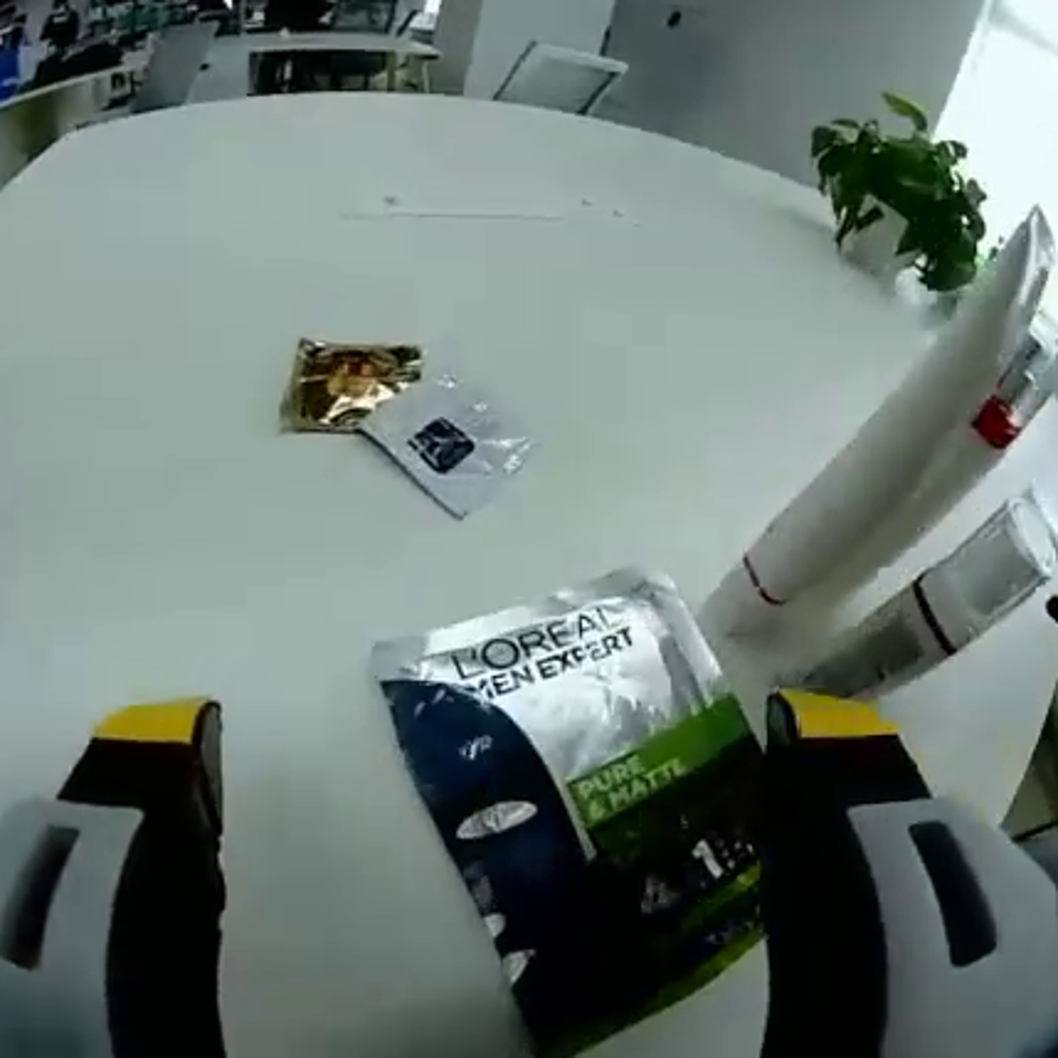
The small gold foil sachet measures 5.5 centimeters across.
Relative to the camera, the dark label sits at a depth of 22.7 centimeters.
In this photo, of the tall white tube and the large round table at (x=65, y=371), the one closer to the camera is the tall white tube.
